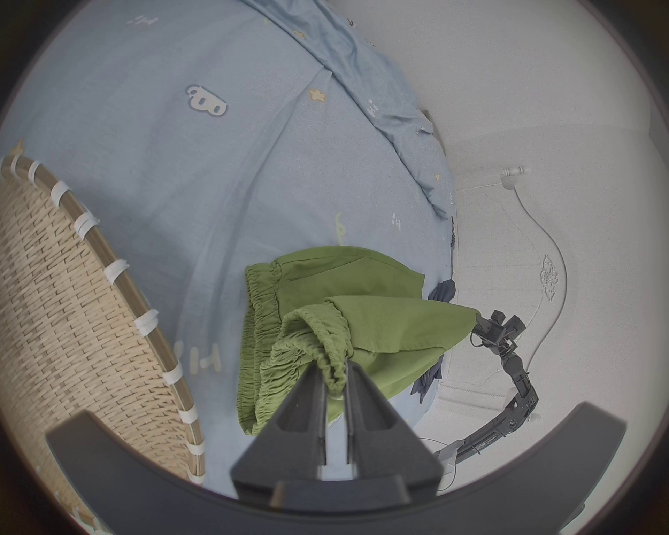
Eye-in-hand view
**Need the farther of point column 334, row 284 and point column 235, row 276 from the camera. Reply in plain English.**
Looking at point column 334, row 284 and point column 235, row 276, the one further back is point column 334, row 284.

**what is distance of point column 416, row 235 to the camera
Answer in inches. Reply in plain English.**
Along the camera's viewing axis, point column 416, row 235 is 20.1 inches out.

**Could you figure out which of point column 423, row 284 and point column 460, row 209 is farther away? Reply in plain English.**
Comparing point column 423, row 284 with point column 460, row 209, the object at greater depth is point column 460, row 209.

